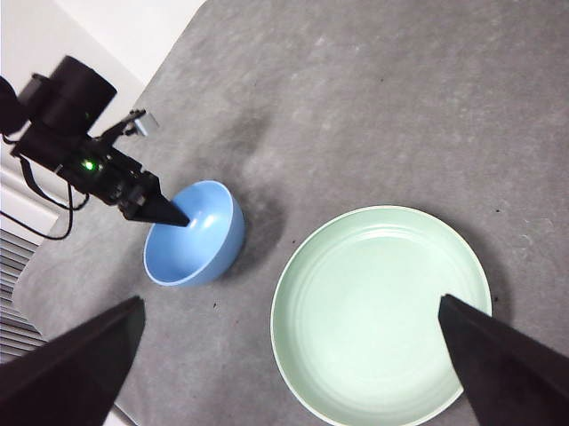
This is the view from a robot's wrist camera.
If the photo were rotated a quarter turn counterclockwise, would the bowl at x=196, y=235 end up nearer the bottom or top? Bottom.
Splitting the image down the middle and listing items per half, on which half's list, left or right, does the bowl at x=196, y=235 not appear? Right.
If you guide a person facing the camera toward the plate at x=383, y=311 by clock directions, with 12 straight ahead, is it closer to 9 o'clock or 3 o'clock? 9 o'clock.
